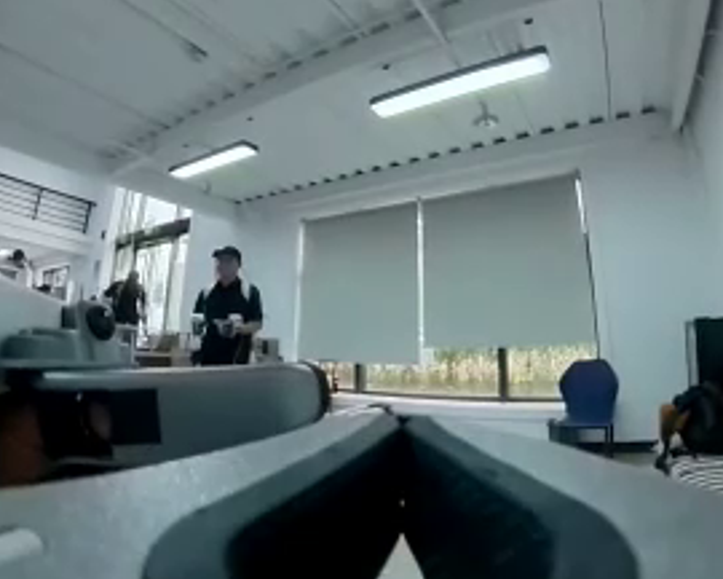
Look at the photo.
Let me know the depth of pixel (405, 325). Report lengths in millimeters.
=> roughly 4463 millimeters
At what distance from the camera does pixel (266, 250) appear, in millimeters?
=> roughly 5404 millimeters
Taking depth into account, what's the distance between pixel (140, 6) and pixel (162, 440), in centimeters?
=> roughly 287.2 centimeters
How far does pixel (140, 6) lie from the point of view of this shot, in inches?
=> roughly 78.0 inches
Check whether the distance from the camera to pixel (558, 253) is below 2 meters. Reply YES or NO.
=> NO
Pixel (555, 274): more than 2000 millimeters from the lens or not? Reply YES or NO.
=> YES
